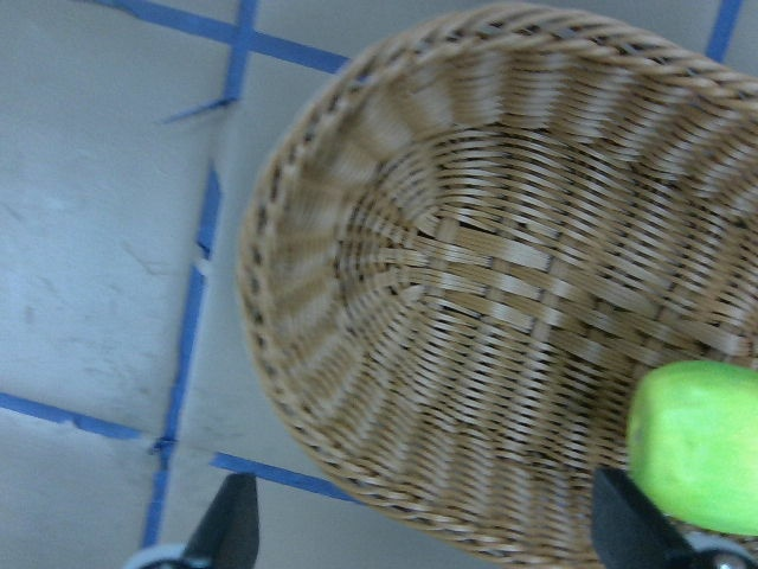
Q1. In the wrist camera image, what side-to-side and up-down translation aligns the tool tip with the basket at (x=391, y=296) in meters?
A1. 0.007 to the left / 0.039 up

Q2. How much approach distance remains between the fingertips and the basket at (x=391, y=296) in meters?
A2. 0.144

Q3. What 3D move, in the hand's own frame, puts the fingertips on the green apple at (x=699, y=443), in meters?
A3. 0.131 to the right / 0.022 down / 0.085 forward

